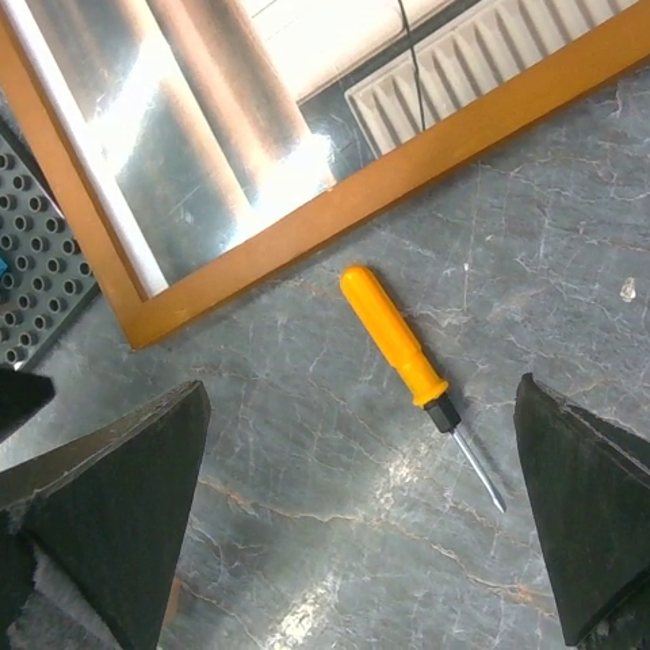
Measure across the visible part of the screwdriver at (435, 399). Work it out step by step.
Real size ≈ 13.4 cm
Opposite edges: (347, 270), (502, 497)
Apparent size = √((502 − 347)² + (497 − 270)²) = 275 px
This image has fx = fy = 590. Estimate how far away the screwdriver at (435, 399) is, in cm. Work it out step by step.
Distance from the camera = focal length × real size ÷ apparent size = 590 × 13.4 ÷ 275 = 28.7 cm
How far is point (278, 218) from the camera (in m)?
0.286
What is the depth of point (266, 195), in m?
0.286
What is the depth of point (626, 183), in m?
0.249
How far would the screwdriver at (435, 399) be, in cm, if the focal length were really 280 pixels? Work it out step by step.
Distance from the camera = focal length × real size ÷ apparent size = 280 × 13.4 ÷ 275 = 13.6 cm
